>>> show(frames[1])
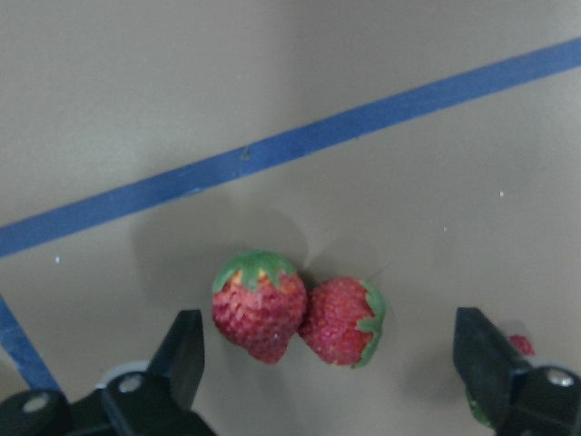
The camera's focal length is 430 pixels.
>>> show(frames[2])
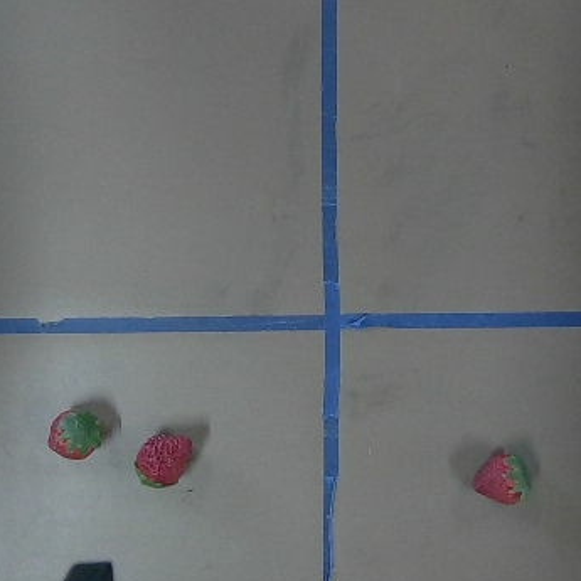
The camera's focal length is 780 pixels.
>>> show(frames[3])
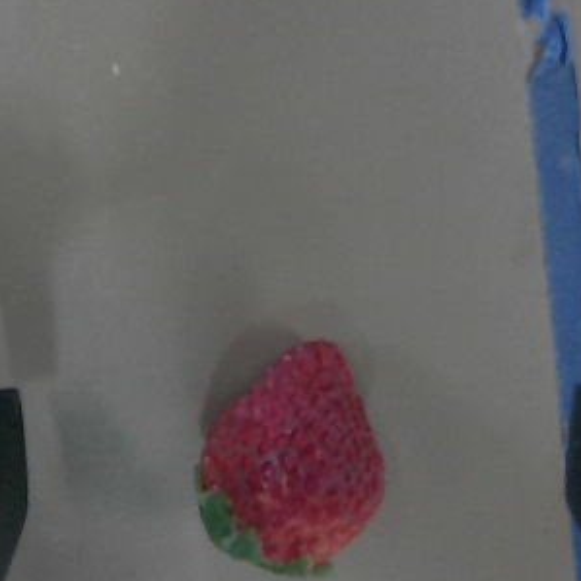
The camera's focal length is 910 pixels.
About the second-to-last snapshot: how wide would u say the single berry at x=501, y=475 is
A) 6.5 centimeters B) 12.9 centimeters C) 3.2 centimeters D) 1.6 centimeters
C)
